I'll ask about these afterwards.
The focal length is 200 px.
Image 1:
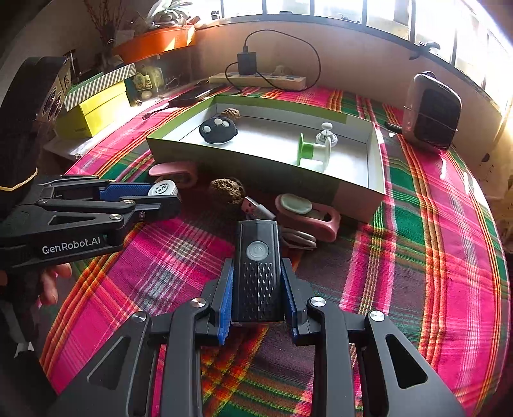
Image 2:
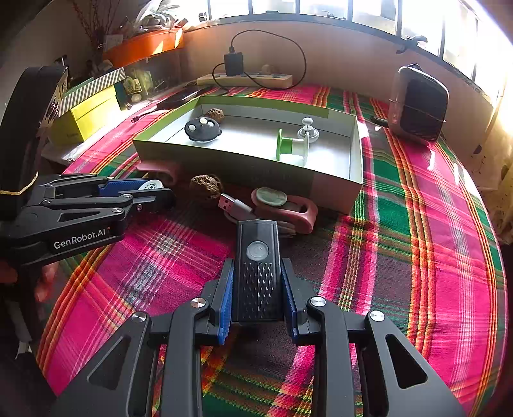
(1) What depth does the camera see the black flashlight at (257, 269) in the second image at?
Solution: approximately 10.6 cm
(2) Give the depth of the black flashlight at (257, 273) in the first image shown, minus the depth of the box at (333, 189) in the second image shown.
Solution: -3.6 cm
